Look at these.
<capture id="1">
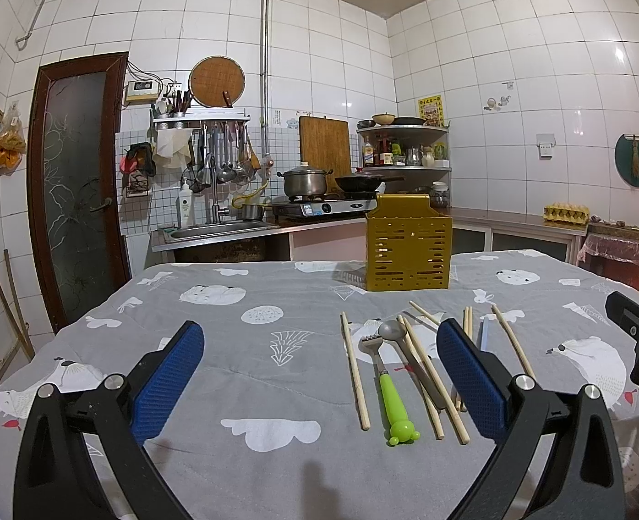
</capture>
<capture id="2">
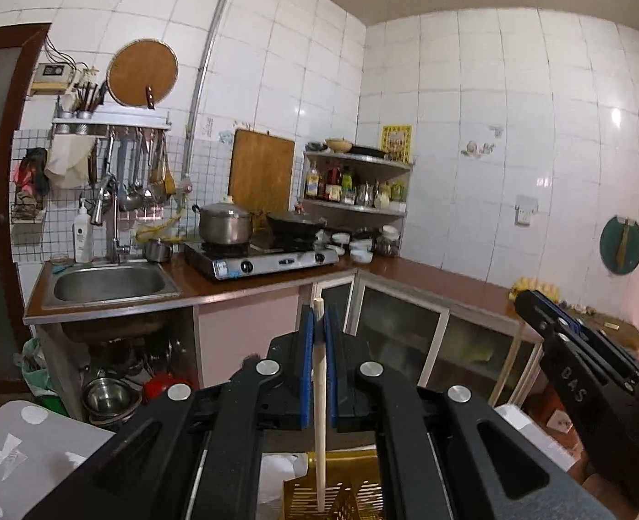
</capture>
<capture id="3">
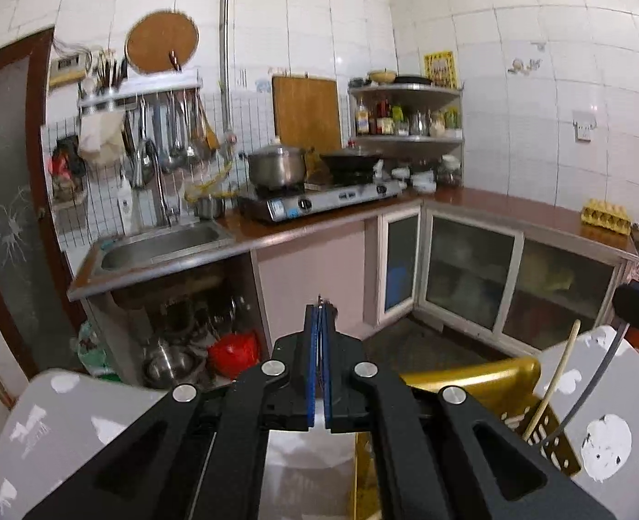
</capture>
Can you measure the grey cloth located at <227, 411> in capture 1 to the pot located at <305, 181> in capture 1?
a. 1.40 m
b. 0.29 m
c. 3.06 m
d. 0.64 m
a. 1.40 m
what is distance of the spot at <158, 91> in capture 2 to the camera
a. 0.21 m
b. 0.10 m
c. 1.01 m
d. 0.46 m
c. 1.01 m
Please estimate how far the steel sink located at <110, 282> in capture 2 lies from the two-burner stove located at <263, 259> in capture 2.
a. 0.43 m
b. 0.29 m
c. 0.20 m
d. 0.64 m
d. 0.64 m
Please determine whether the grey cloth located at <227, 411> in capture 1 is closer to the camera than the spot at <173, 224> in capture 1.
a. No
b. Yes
b. Yes
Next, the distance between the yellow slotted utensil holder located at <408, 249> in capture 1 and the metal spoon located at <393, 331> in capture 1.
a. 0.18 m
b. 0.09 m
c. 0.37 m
a. 0.18 m
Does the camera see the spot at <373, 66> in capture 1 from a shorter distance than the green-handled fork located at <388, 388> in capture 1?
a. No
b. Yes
a. No
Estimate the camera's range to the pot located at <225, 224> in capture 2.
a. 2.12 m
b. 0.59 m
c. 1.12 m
c. 1.12 m
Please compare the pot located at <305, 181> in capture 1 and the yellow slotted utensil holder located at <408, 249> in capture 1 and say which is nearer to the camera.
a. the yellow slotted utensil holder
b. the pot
a. the yellow slotted utensil holder
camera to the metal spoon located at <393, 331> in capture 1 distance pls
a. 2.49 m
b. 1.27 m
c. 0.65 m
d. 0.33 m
d. 0.33 m
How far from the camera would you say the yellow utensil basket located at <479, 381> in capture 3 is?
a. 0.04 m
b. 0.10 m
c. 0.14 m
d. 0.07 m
c. 0.14 m
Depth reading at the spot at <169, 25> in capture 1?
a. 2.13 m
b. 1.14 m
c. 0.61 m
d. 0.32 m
b. 1.14 m
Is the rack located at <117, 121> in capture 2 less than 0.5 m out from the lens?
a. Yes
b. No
b. No
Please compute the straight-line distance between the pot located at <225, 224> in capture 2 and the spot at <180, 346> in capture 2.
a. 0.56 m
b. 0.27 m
a. 0.56 m
